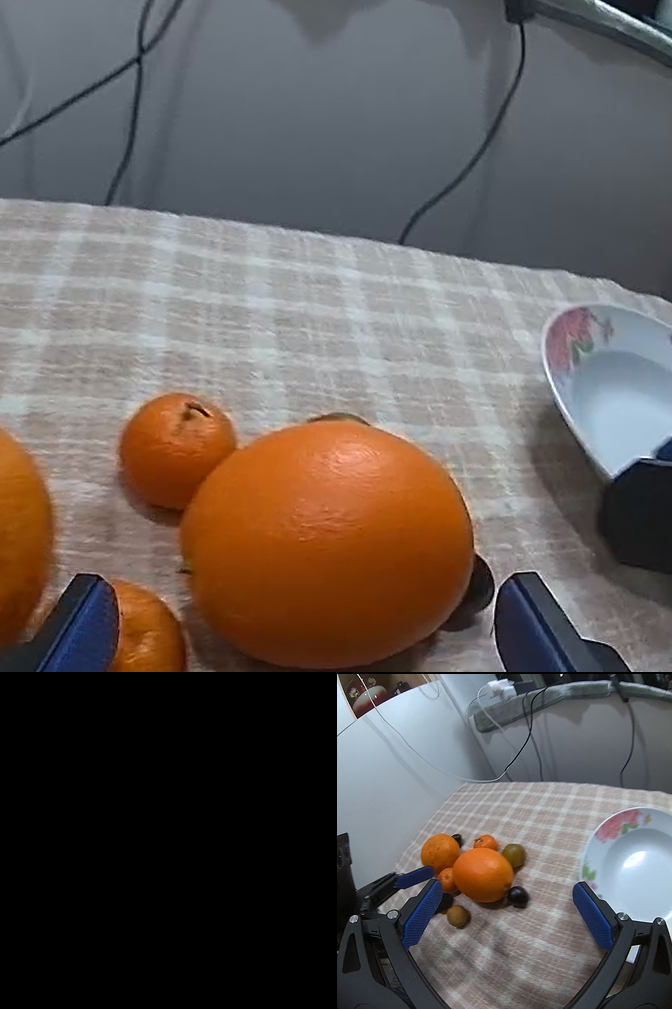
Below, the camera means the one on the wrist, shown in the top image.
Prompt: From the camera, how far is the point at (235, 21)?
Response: 42.4 centimetres.

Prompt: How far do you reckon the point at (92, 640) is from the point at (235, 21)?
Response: 44.0 centimetres.

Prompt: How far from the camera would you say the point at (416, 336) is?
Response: 30.9 centimetres.

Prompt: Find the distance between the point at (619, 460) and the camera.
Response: 26.8 centimetres.

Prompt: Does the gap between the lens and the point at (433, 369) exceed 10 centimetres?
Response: Yes.

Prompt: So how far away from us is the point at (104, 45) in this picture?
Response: 41.6 centimetres.

